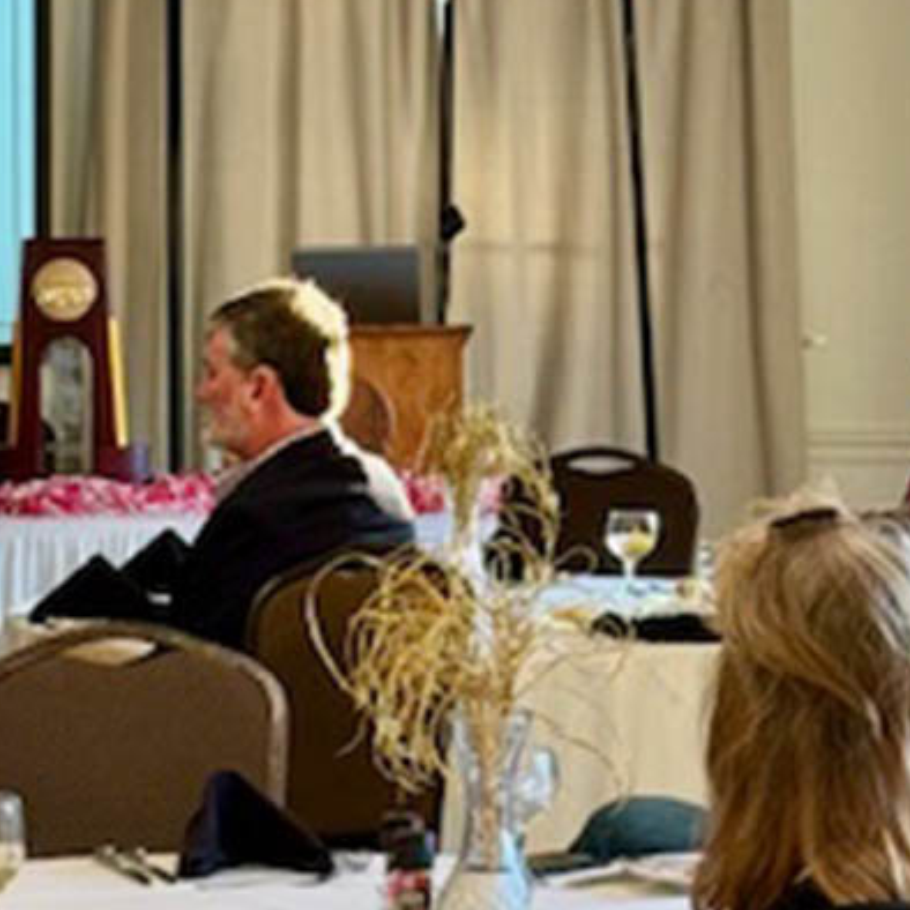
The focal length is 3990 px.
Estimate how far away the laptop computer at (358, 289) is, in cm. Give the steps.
Edge pixels: (290, 272), (425, 272)
Real size ≈ 35.4 cm
Size in the image = 425 - 290 = 135 px
Depth = focal length · real size / size in the image = 3990 · 35.4 / 135 = 1046.3 cm
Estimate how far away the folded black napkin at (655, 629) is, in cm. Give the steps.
Edge pixels: (592, 628), (715, 629)
Real size ≈ 20.0 cm
Size in the image = √((715 - 592)² + (629 - 628)²) = 123 px
Depth = focal length · real size / size in the image = 3990 · 20.0 / 123 = 648.8 cm
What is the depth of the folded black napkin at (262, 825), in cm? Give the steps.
Edge pixels: (178, 864), (336, 864)
Real size ≈ 16.8 cm
Size in the image = 336 - 178 = 158 px
Depth = focal length · real size / size in the image = 3990 · 16.8 / 158 = 424.3 cm
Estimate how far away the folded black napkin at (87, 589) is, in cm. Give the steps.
Edge pixels: (27, 612), (162, 611)
Real size ≈ 22.3 cm
Size in the image = √((162 - 27)² + (612 - 611)²) = 135 px
Depth = focal length · real size / size in the image = 3990 · 22.3 / 135 = 659.1 cm
